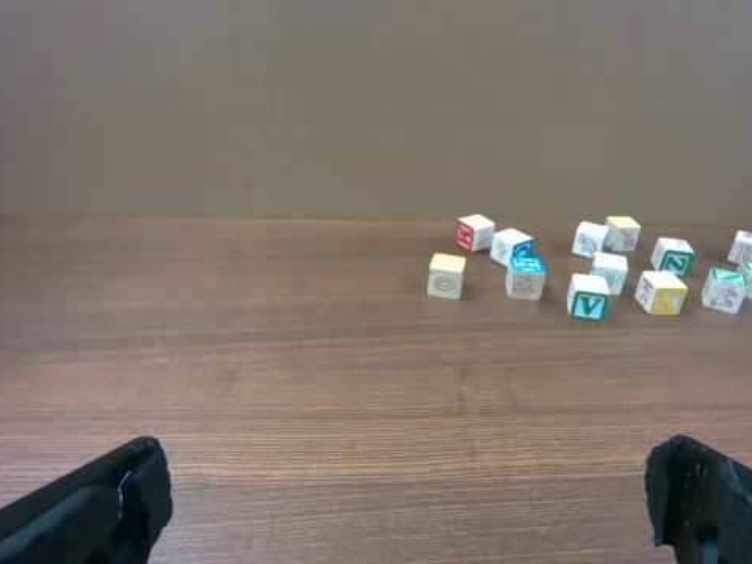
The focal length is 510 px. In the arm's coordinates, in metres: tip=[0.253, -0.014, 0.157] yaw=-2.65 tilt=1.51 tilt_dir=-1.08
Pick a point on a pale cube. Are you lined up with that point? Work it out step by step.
Pale cube: at (445, 263)
Spot straight below the gripper: below the image
Offset right in the image ≈ 0.034 m
Offset up in the image ≈ 0.353 m
Image right, in the arm's axes = (cos(yaw), sin(yaw)) = (cos(-2.65), sin(-2.65)) = (-0.882, -0.472)
Image up, in the arm's axes = (-sin(yaw), cos(yaw)) = (0.472, -0.882)
Move = offset right × image right + offset up × image up = 0.034 × (-0.882, -0.472) + 0.353 × (0.472, -0.882) = (0.137, -0.327) m
Goal = tip + move = (0.253, -0.014) + (0.137, -0.327) = (0.390, -0.341) m
Length of the move = √(0.137² + (-0.327)²) = 0.355 m
Lined up (within 0.02 m)? 0.355 ≥ 0.02, so no
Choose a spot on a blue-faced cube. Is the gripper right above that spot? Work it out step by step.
Blue-faced cube: at (527, 273)
Spot straight below the gripper: below the image
Offset right in the image ≈ 0.109 m
Offset up in the image ≈ 0.345 m
Image right, in the arm's axes = (cos(yaw), sin(yaw)) = (cos(-2.65), sin(-2.65)) = (-0.882, -0.472)
Image up, in the arm's axes = (-sin(yaw), cos(yaw)) = (0.472, -0.882)
Move = offset right × image right + offset up × image up = 0.109 × (-0.882, -0.472) + 0.345 × (0.472, -0.882) = (0.067, -0.356) m
Goal = tip + move = (0.253, -0.014) + (0.067, -0.356) = (0.320, -0.370) m
Length of the move = √(0.067² + (-0.356)²) = 0.362 m
Lined up (within 0.02 m)? 0.362 ≥ 0.02, so no
